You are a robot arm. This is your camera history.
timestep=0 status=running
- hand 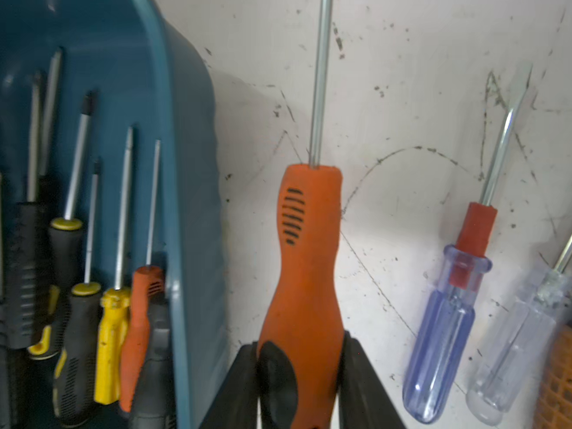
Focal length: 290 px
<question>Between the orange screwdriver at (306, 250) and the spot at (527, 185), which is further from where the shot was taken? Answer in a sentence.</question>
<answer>It's the spot at (527, 185).</answer>
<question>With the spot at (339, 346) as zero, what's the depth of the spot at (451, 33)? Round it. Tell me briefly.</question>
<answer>About 6 cm further away.</answer>
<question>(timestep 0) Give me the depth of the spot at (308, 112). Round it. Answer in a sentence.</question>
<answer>I'd say 16 cm.</answer>
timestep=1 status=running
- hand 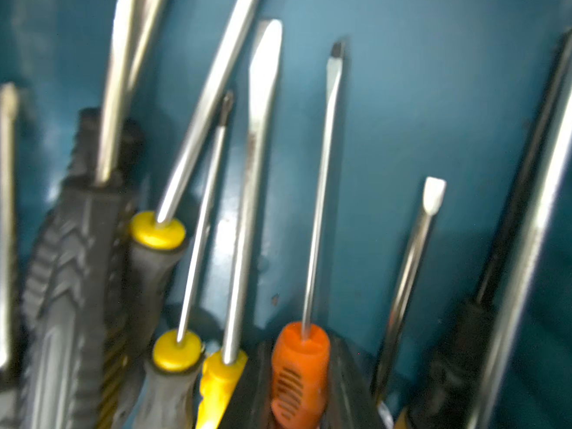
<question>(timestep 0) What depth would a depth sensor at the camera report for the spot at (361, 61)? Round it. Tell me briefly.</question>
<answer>Close to 15 cm.</answer>
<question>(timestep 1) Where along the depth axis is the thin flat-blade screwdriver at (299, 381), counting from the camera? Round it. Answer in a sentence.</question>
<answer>Its depth is about 8 cm.</answer>
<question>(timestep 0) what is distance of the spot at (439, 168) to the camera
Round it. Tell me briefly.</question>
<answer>Roughly 15 cm.</answer>
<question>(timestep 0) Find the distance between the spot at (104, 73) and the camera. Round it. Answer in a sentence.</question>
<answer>It's roughly 17 cm from the lens.</answer>
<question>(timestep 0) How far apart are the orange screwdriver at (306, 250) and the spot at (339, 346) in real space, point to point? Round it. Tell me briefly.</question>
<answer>approx 3 cm</answer>
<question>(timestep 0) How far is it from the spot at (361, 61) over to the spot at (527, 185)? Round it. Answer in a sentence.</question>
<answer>I get 10 cm.</answer>
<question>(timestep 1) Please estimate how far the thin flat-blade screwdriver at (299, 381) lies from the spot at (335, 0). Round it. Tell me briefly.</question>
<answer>9 cm or so.</answer>
